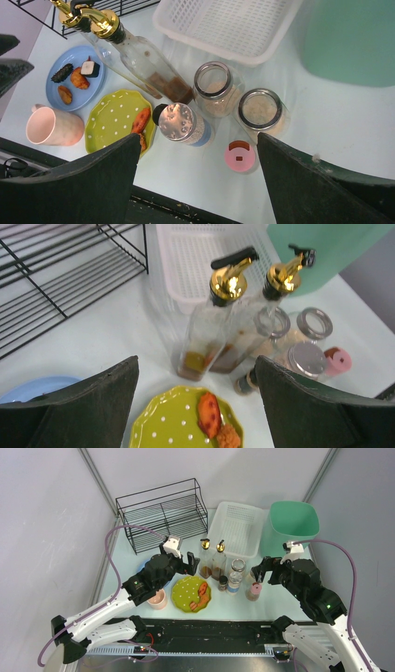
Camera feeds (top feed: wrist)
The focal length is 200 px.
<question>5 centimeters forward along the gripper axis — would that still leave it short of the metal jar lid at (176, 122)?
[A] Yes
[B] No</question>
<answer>A</answer>
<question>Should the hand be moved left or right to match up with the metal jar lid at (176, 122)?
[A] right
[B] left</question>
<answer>B</answer>
